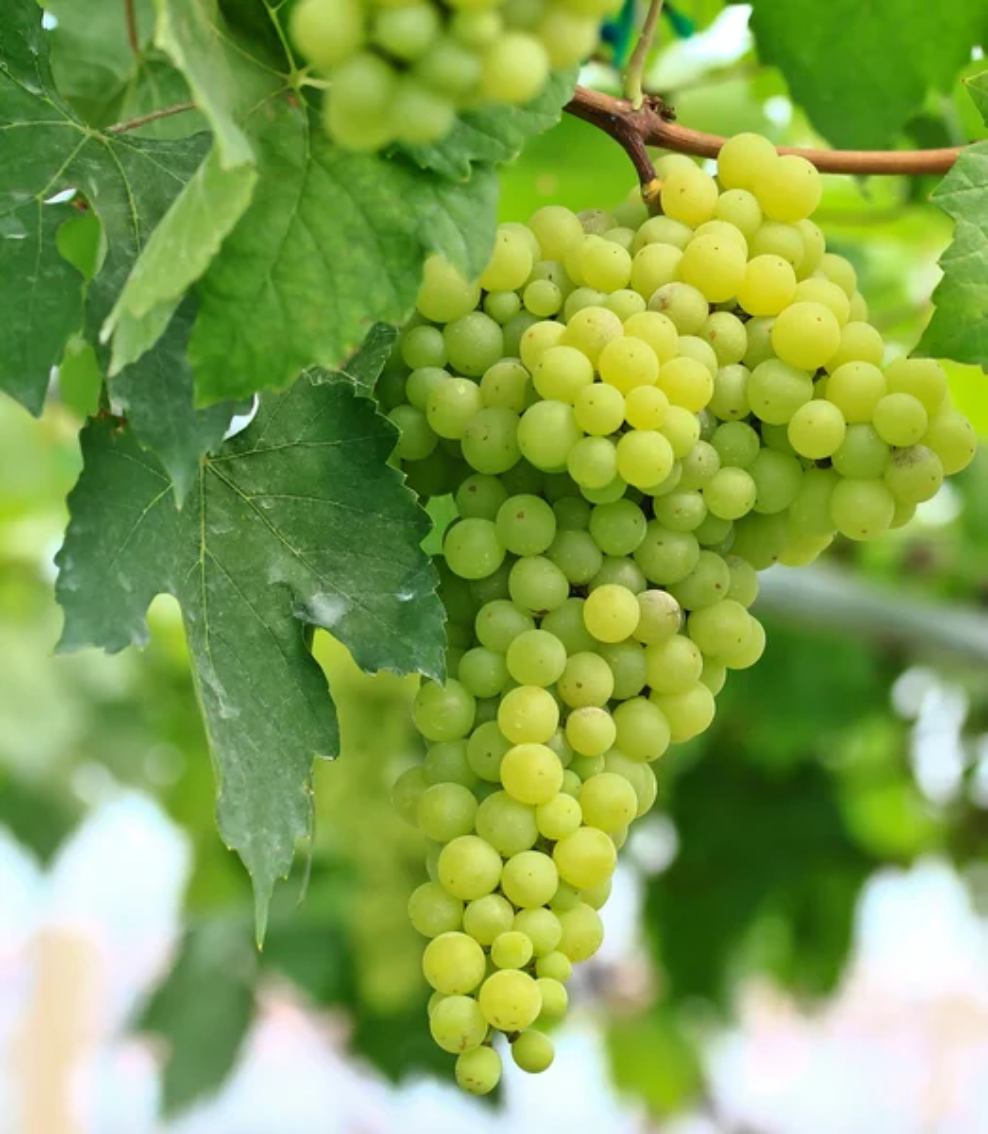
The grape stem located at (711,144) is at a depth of 649 mm.
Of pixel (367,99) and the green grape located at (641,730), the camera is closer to pixel (367,99).
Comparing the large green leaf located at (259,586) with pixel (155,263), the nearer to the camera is pixel (155,263).
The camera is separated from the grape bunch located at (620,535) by 597 mm.
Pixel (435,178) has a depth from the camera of 554 mm.
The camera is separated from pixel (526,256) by 608 mm.
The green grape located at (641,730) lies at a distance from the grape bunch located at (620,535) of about 50 mm.
